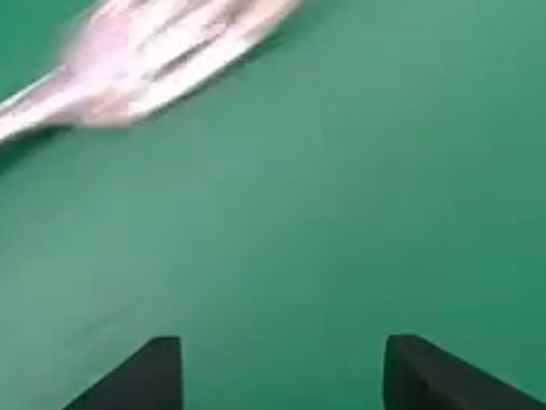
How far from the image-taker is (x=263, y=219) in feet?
0.47

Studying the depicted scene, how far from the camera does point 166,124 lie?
0.14 meters

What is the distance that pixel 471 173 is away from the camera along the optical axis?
154 mm

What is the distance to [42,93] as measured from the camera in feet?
0.46

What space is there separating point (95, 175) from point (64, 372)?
35 mm

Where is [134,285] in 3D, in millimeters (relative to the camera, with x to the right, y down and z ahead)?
(-24, 14, 135)

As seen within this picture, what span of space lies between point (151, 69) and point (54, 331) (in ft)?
0.17

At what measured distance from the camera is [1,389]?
125 millimetres

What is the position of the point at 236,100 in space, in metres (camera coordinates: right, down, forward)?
(-0.007, -0.020, 0.149)

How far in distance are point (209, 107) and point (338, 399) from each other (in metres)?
0.06

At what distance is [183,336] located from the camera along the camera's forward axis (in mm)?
134

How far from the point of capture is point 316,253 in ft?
0.47

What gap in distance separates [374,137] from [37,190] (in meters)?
0.06

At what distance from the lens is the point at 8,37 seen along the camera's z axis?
14.5 centimetres

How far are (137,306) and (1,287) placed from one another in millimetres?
23

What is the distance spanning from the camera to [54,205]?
0.449ft

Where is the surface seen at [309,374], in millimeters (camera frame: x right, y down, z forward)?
(6, 29, 136)

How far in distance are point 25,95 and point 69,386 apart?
5.2 centimetres
